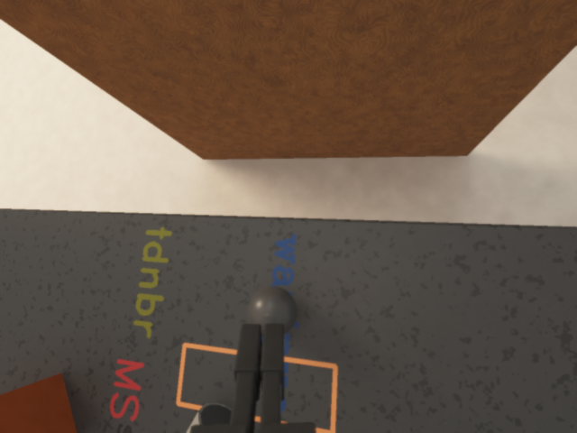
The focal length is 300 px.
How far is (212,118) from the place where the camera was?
2.805ft

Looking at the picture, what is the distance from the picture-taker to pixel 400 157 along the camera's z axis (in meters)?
1.052

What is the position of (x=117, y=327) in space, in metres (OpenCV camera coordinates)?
(-0.125, 0.081, 0.221)

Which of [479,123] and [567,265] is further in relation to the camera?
[479,123]

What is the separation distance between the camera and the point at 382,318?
7.18 inches

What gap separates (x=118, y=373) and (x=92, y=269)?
8.0cm

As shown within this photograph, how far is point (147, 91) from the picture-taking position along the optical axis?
2.410ft

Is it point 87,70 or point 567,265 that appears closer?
point 567,265

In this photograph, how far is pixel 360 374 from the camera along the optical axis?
0.591 feet

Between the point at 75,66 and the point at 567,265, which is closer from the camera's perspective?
the point at 567,265

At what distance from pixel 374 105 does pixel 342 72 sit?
0.513 feet

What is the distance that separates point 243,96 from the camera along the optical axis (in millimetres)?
730

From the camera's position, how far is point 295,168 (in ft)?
3.711

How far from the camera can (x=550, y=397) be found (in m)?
0.158

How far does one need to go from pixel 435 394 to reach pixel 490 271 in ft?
0.250

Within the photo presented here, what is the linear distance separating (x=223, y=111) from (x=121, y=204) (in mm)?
745

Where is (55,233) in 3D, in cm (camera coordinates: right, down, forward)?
(-19.1, 1.4, 24.7)
